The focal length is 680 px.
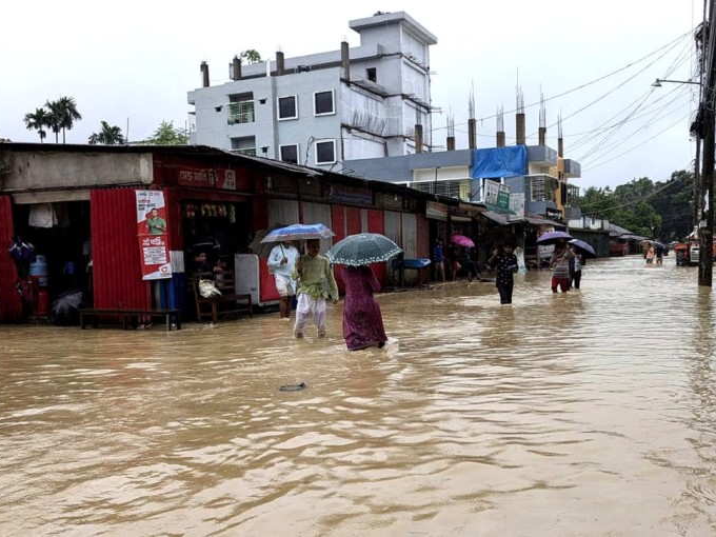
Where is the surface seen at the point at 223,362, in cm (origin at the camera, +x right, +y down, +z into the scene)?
(-174, 122, 890)

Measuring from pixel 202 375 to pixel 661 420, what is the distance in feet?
16.5

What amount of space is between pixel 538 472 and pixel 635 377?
326cm

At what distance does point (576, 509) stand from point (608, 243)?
64.9 metres

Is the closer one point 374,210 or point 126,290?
point 126,290

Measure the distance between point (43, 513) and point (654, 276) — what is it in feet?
90.8

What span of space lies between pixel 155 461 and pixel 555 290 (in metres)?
15.5

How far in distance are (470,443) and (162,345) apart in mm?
7065

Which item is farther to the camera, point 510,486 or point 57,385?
point 57,385

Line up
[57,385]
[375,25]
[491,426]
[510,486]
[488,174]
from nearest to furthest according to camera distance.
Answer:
1. [510,486]
2. [491,426]
3. [57,385]
4. [488,174]
5. [375,25]

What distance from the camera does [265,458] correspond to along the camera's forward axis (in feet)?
15.5

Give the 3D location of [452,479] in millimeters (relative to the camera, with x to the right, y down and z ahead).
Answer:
(573, 1282, 4119)

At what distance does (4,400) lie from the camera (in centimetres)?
695

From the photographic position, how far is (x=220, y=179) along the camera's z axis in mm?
14685

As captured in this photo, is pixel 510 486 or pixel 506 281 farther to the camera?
pixel 506 281

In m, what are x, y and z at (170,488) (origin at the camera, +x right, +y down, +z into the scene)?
(-1.15, 1.35, 4.23)

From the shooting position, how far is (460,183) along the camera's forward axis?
152 ft

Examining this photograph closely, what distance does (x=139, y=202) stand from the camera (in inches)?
508

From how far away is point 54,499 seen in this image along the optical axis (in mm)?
4094

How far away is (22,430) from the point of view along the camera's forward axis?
18.8 feet

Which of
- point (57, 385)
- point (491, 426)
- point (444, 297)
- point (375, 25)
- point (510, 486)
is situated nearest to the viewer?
point (510, 486)

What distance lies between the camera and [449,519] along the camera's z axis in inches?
140

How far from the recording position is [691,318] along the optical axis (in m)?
12.2
